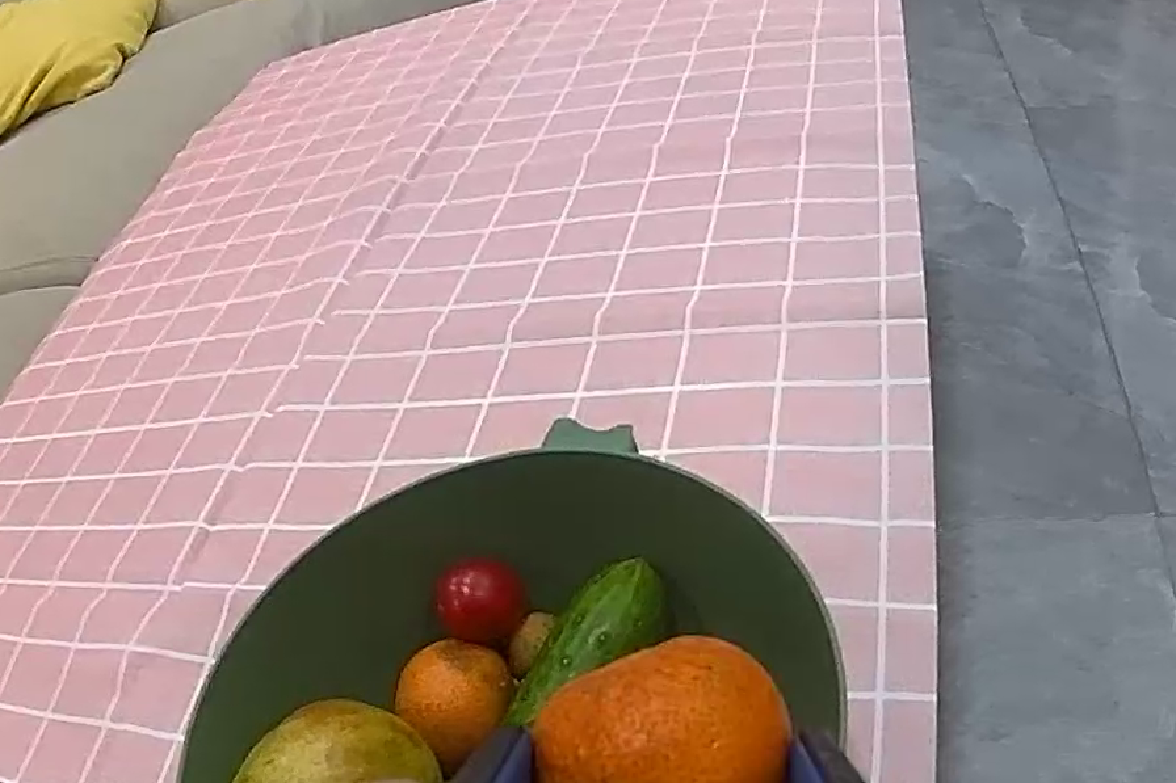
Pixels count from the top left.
(1) Suppose the yellow-green fruit at pixel [331, 749] stays put and the cucumber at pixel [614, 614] gets nudged away from it. Seen from the camera, does the cucumber slide left or right?
Solution: Right.
(2) Starting at the cucumber in the picture, which direction, right or left, leads horizontally to the yellow-green fruit at pixel [331, 749]?
Solution: Left.
(3) Suppose the image is rotated 180 degrees. Which of the yellow-green fruit at pixel [331, 749] or the red tomato at pixel [483, 607] would end up nearer the bottom edge?
Solution: The red tomato.
